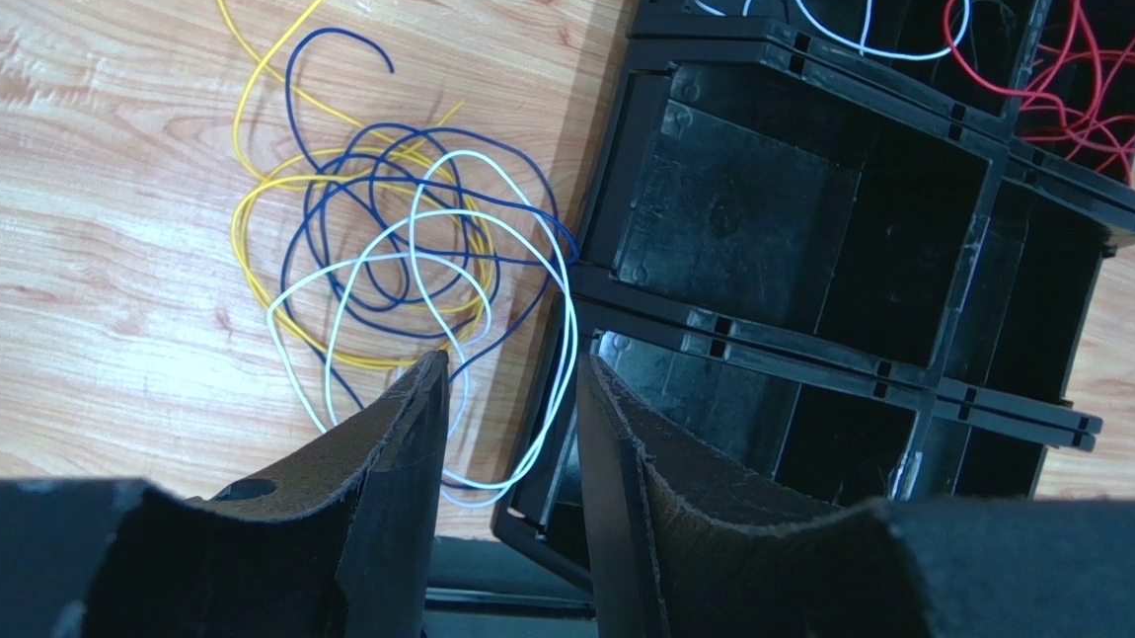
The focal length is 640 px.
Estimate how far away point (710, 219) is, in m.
0.343
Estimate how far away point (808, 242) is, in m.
0.363
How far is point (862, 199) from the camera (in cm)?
35.9
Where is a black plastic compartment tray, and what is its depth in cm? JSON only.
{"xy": [789, 206], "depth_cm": 35.7}
